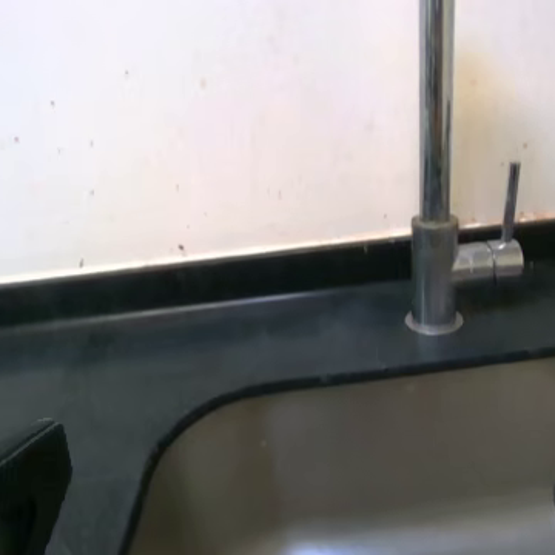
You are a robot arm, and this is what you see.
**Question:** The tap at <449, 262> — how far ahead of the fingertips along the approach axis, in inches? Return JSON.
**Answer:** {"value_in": 12}

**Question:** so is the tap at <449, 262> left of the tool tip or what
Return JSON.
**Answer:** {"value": false}

